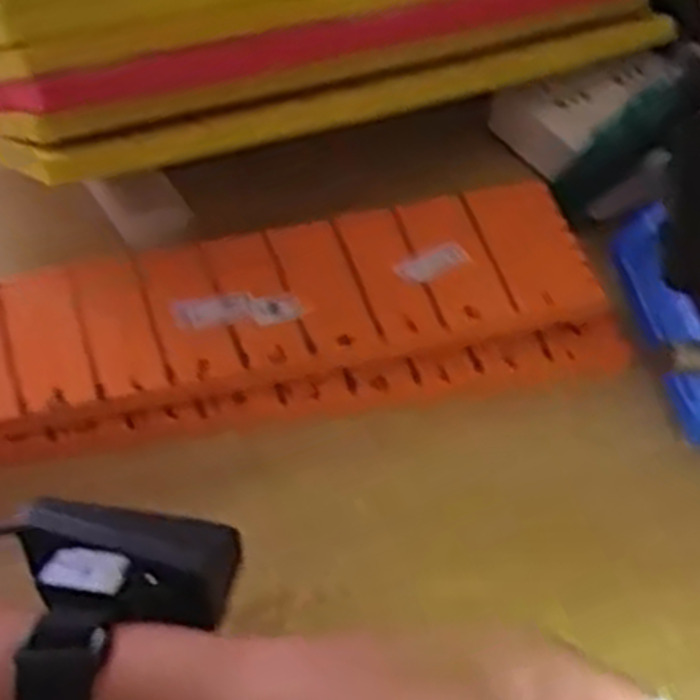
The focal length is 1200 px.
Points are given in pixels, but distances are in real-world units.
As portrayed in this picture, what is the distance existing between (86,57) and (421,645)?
12.91 inches

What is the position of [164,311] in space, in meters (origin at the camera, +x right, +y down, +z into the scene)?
(-0.083, -0.017, 0.535)

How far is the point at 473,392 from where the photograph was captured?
53.4 cm

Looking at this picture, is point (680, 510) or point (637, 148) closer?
point (680, 510)

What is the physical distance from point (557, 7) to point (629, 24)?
0.041 metres

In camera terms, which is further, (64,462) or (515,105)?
(515,105)

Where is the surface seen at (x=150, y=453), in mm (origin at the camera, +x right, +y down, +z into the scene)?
(-86, 44, 514)

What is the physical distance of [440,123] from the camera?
1.967 feet

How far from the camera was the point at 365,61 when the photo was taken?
58.4 cm

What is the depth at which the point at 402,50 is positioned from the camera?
596mm

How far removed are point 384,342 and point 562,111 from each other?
0.597 feet

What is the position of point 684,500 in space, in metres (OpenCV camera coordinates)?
(0.145, 0.066, 0.519)

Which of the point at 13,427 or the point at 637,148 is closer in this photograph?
the point at 13,427

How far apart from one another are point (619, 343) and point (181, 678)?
0.293 meters

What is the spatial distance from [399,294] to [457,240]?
4.1 cm

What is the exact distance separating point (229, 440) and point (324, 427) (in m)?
0.042

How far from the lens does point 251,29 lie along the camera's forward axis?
0.563 meters

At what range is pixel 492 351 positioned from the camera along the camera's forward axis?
53.9 cm

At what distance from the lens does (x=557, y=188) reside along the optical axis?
1.959 ft

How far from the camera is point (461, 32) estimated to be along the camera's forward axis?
2.026ft

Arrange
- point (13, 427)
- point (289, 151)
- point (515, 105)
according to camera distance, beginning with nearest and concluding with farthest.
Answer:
point (13, 427), point (289, 151), point (515, 105)

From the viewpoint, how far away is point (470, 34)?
0.617 m

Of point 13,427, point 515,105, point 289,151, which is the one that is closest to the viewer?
point 13,427
